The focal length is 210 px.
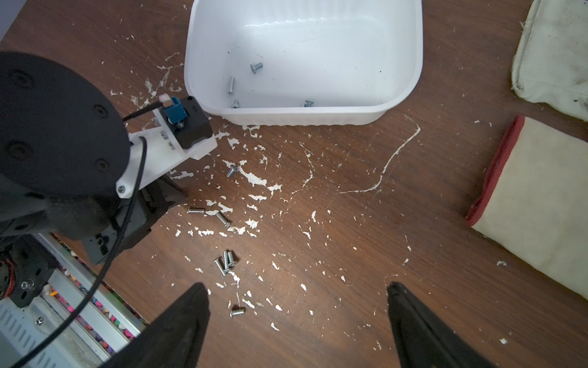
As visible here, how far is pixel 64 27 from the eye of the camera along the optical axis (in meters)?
0.347

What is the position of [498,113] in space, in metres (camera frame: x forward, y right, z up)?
(0.237, 0.234, 0.070)

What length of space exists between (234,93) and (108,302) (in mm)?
314

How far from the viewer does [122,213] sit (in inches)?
6.35

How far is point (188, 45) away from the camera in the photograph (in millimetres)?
224

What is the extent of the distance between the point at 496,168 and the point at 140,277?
0.442 meters

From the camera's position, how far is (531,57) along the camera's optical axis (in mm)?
233

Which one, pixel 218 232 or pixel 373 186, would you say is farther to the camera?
pixel 218 232

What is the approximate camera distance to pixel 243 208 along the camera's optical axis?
0.875ft

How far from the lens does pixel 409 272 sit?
231 mm

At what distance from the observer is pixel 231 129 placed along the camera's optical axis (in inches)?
11.11

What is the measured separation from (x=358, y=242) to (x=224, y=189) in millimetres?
180

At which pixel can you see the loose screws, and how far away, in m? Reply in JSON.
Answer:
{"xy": [225, 261], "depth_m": 0.256}

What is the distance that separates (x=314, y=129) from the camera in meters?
0.266

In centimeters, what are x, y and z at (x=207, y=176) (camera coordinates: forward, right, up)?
(27.9, -11.9, 0.3)

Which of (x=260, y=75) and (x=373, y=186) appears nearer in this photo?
(x=373, y=186)

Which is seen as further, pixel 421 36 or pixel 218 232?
pixel 218 232

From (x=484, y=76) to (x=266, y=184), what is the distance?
0.289 m
